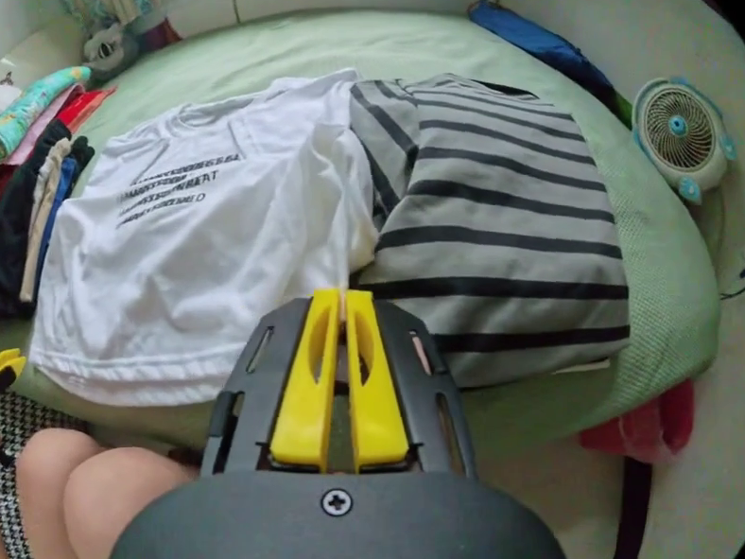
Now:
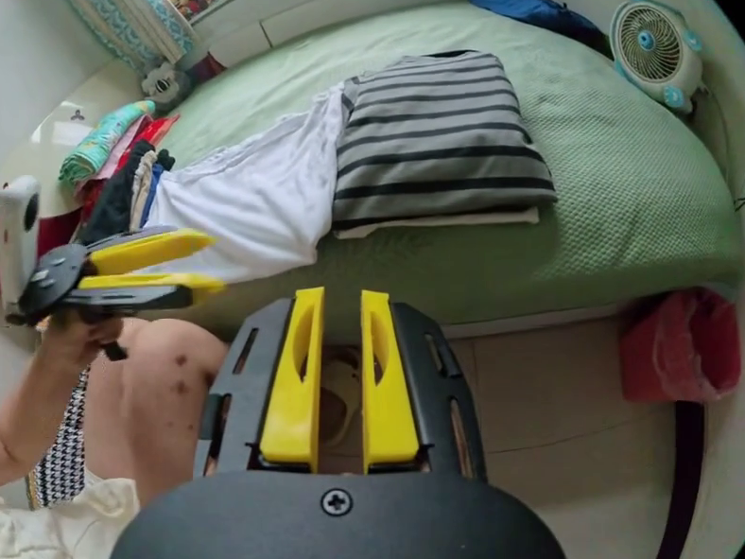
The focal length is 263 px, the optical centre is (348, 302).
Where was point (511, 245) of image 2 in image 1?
[580, 392]
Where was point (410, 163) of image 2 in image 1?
[527, 299]
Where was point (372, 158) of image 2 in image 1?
[476, 279]
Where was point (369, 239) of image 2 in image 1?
hidden
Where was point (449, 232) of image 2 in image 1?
[530, 383]
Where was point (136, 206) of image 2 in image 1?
[36, 223]
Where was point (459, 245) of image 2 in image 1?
[535, 398]
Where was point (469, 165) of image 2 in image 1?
[583, 309]
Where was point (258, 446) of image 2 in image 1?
on the gripper
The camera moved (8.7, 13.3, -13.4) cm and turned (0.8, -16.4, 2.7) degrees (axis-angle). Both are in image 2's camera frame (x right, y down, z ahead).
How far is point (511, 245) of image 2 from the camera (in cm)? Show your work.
In image 1: (580, 392)
Lens distortion: too large to triangulate
Depth by eye ≈ 24.2 cm
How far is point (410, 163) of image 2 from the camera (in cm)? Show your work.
In image 1: (527, 299)
Lens distortion: too large to triangulate
Depth by eye ≈ 24.1 cm
